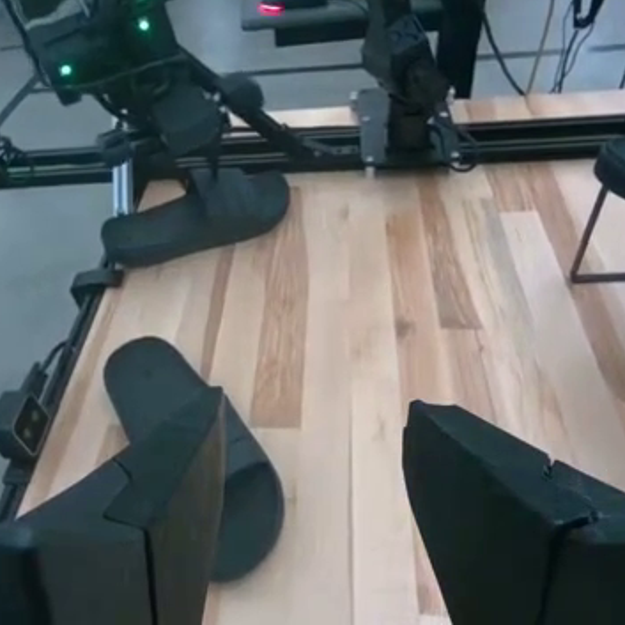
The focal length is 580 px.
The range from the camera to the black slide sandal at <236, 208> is 670 mm.
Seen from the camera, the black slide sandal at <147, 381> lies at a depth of 506 mm.
